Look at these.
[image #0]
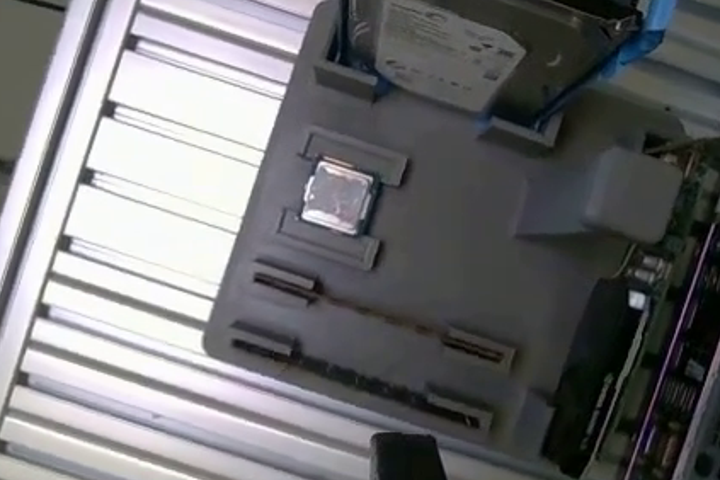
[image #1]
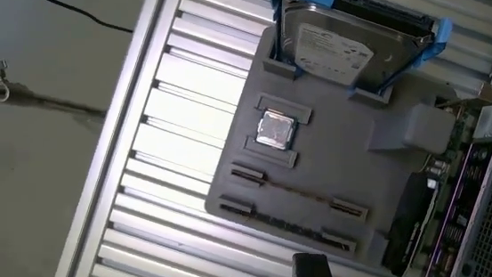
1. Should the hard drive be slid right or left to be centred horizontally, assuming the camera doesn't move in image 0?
left
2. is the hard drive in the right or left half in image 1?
right
